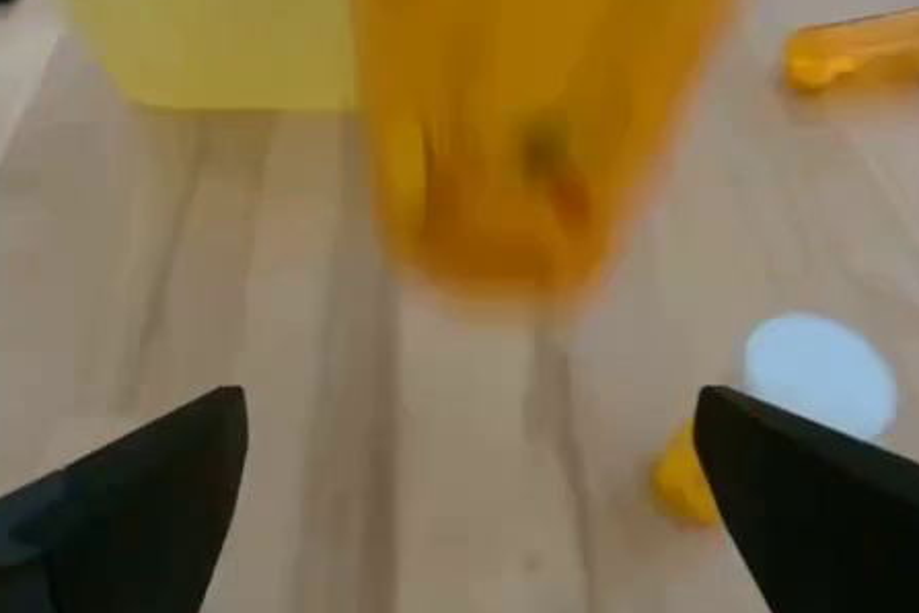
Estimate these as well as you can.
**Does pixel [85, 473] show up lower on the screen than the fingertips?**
yes

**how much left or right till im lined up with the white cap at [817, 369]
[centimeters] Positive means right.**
6.3

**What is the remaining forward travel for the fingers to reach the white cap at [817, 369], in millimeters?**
11

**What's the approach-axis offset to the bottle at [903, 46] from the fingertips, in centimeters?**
16.6

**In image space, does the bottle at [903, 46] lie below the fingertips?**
no

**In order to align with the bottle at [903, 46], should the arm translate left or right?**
right

